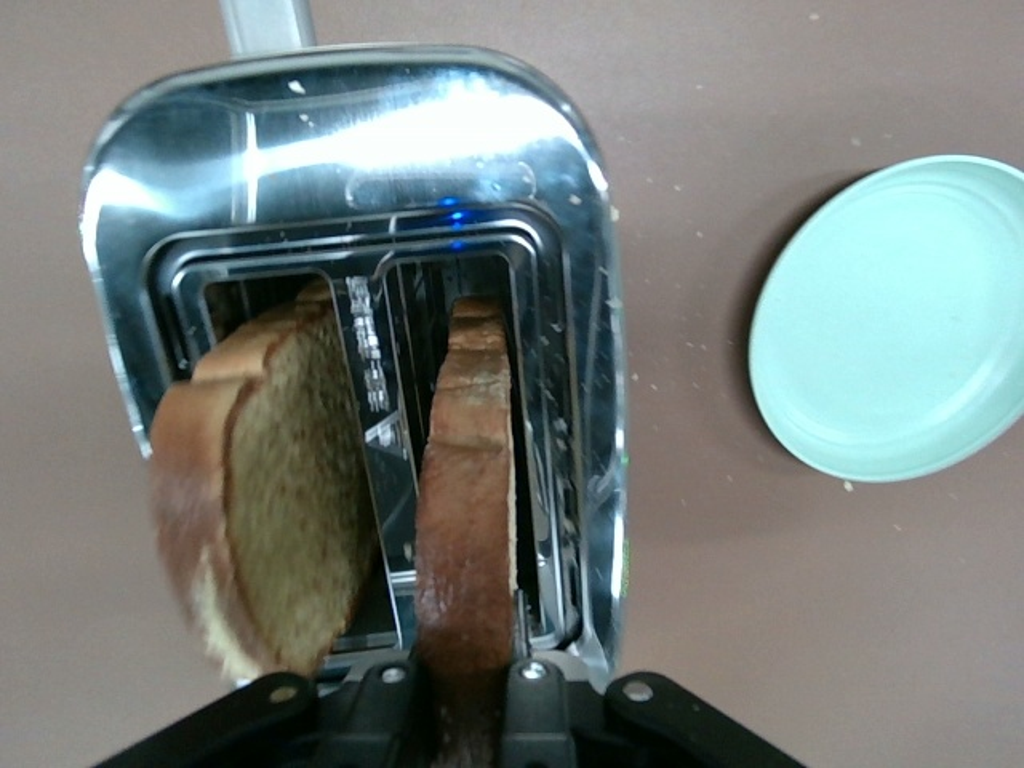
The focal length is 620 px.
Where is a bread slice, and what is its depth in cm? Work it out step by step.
Location: (468, 484)
Edge pixels: (416, 532), (514, 532)
Size in pixels = 514 - 416 = 98 px
Actual size ≈ 2.0 cm
Distance from the camera = focal length · actual size / size in pixels = 620 · 2.0 / 98 = 12.7 cm
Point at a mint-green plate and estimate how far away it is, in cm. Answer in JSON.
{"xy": [887, 335], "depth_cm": 38.8}
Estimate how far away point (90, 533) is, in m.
0.399
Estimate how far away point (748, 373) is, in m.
0.395
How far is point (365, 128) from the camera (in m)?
0.161
